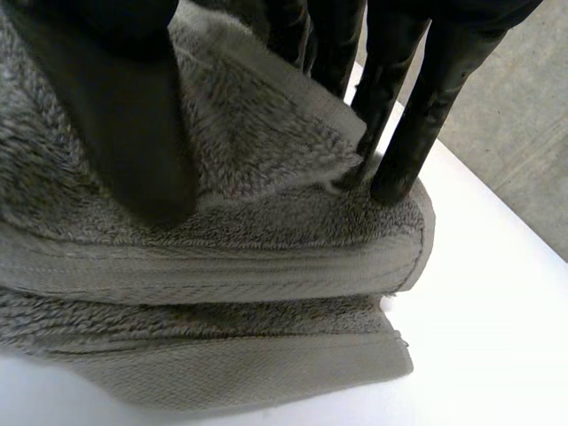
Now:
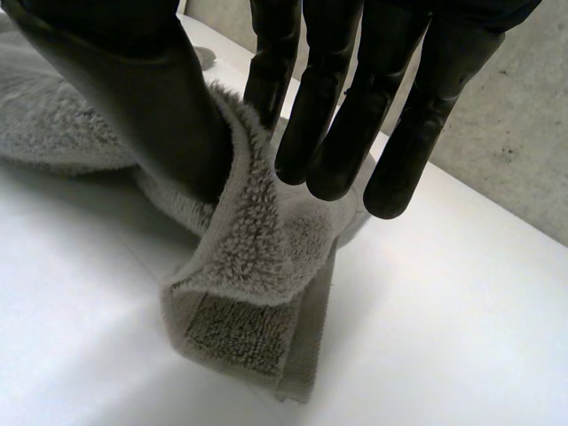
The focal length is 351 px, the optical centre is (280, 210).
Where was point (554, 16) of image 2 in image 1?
out of view
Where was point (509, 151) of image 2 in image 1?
out of view
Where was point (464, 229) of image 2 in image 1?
out of view
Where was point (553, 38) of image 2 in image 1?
out of view
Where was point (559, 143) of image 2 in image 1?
out of view
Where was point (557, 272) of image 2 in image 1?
out of view
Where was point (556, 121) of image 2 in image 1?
out of view
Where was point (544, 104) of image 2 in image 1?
out of view
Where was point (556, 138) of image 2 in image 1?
out of view
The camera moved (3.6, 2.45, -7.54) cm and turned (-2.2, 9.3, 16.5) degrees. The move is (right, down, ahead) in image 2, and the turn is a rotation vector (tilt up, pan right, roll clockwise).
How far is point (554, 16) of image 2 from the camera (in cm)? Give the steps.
Same point in image 1: out of view, so can't triangulate
Depth ≈ 46.3 cm
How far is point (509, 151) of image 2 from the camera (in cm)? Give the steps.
Same point in image 1: out of view, so can't triangulate
Depth ≈ 52.9 cm
